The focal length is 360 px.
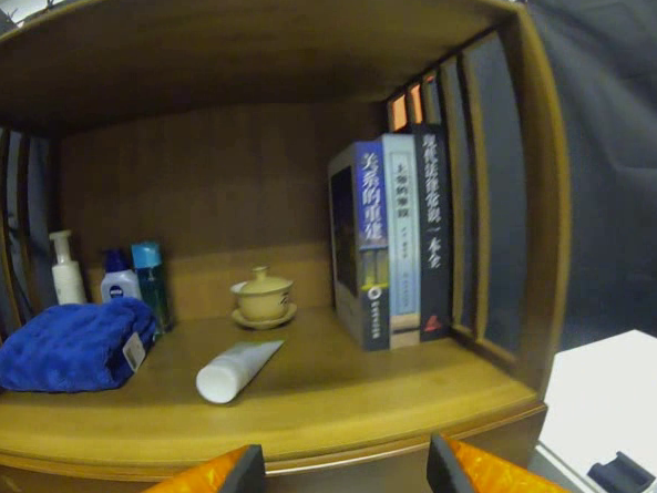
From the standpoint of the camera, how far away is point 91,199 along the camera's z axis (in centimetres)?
66.6

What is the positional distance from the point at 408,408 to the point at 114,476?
0.327 metres

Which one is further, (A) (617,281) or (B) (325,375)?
(A) (617,281)

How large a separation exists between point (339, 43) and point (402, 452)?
1.888ft

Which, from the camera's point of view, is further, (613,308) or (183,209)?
(613,308)

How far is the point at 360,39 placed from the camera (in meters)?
0.428

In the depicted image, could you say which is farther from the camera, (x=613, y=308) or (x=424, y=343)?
(x=613, y=308)

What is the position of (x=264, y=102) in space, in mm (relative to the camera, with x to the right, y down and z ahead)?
(-132, -345, 690)

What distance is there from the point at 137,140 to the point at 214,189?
0.221 m

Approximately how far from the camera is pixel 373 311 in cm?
52.7

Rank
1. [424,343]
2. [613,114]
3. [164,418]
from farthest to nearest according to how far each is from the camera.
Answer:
[613,114] → [424,343] → [164,418]

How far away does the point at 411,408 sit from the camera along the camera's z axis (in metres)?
0.353

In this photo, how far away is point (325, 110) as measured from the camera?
28.91 inches

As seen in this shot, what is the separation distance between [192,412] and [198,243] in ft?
1.456

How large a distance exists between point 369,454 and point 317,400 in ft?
0.393

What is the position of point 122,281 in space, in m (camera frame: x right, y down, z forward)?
(-0.389, 0.061, 0.606)

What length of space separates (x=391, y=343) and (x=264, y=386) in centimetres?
21.5

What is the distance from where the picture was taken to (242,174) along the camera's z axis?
0.727 m

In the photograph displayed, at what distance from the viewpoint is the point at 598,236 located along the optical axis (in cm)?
103.7

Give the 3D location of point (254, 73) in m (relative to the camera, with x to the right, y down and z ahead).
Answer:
(-0.122, -0.332, 0.530)

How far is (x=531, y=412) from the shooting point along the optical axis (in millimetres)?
313

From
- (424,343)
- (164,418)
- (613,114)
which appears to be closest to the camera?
(164,418)

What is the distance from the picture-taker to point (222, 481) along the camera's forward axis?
0.098 meters
